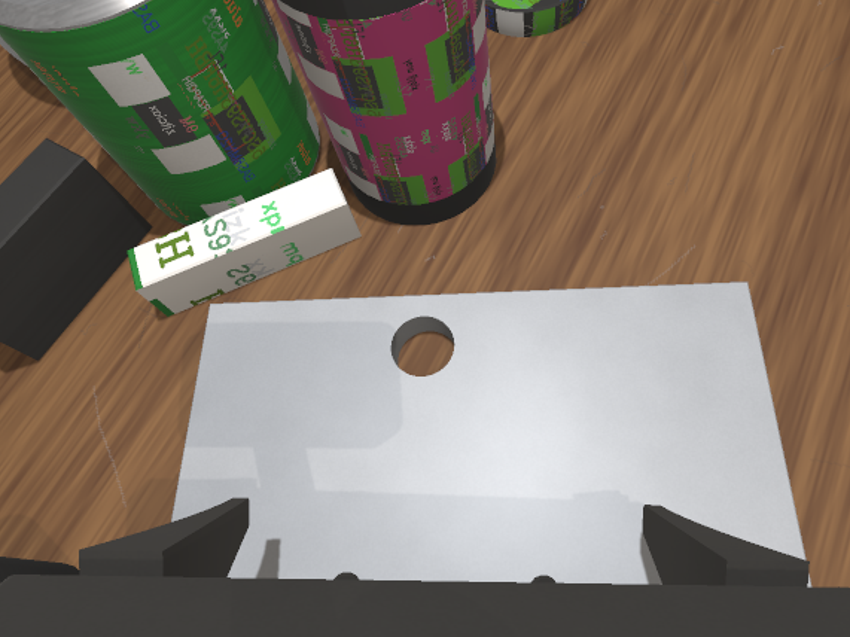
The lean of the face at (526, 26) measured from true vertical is 4°.
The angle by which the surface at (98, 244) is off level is 90°.
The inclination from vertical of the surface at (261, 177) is 0°.
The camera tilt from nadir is 24°.
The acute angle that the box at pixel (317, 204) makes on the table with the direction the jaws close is 24°.
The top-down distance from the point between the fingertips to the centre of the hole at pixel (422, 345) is 2.3 inches.
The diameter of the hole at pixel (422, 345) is 0.8 inches.
